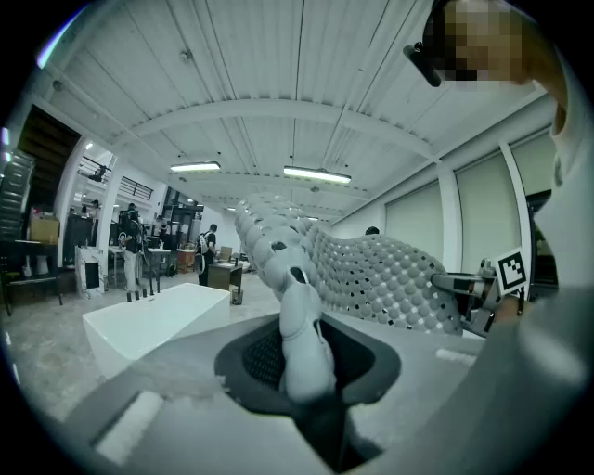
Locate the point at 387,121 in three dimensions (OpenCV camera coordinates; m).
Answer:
(1.008, -1.390, 1.181)

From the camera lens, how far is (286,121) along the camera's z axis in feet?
5.754

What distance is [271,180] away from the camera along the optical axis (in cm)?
364.3

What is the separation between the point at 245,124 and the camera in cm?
181.2

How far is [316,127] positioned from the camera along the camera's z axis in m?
1.826

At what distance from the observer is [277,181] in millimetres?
3655

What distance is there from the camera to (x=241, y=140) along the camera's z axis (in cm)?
220.6

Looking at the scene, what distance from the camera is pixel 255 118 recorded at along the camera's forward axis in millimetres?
1671

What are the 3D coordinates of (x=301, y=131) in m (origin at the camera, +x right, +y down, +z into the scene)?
(0.005, -1.801, 1.952)

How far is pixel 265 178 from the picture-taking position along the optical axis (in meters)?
3.630

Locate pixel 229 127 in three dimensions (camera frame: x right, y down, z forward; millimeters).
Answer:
(-1206, -1927, 1840)

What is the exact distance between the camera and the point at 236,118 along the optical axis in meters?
1.639

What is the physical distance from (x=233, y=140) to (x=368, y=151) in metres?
2.557
